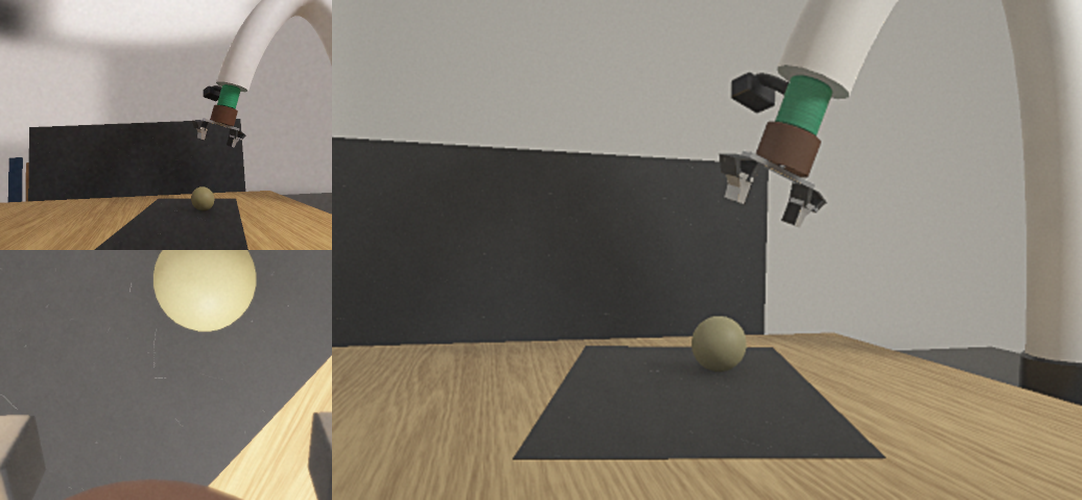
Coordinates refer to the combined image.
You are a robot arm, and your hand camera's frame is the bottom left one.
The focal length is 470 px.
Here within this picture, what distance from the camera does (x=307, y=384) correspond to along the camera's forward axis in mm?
286

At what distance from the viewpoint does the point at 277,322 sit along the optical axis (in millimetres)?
281

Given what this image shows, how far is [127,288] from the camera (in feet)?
1.002

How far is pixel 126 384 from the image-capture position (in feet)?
1.060

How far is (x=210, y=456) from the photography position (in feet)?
1.042

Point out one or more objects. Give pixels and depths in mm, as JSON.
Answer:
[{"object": "ball", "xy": [204, 279], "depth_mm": 232}]

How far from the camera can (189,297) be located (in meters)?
0.237

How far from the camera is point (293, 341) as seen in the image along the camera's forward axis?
28.1 centimetres

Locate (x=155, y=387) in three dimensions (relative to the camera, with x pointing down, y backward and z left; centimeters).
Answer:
(0.8, -31.7, 0.7)

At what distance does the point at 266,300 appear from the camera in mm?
280
